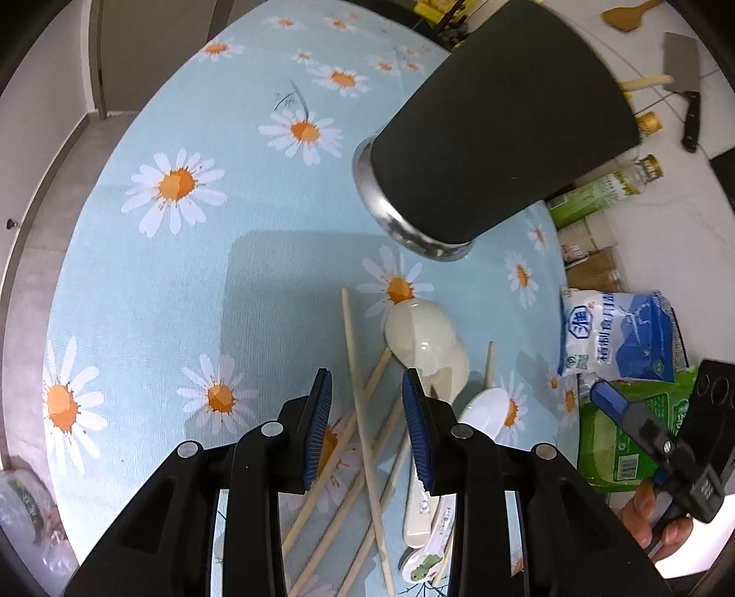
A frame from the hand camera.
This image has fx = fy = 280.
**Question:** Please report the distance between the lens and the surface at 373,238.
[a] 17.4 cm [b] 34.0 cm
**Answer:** a

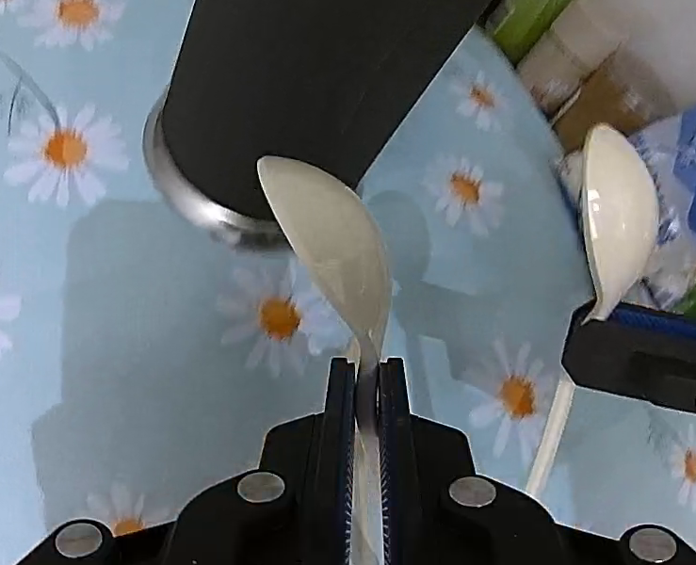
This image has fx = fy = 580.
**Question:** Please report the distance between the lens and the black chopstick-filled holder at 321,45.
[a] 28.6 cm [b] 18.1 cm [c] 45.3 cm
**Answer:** b

